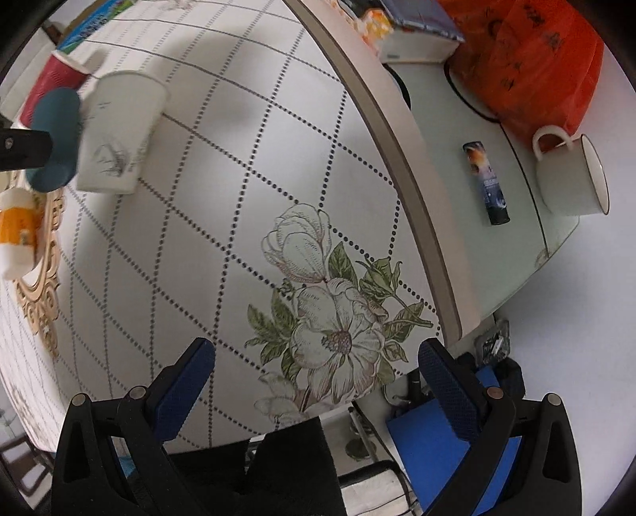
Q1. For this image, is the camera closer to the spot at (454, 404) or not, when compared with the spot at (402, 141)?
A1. Yes

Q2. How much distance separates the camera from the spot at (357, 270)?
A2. 20.0 centimeters

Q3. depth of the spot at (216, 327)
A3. 18.1 centimeters

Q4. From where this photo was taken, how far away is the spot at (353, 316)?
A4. 20.4 centimeters

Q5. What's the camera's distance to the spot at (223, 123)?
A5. 16.1 centimeters

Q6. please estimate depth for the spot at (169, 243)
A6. 16.4 centimeters

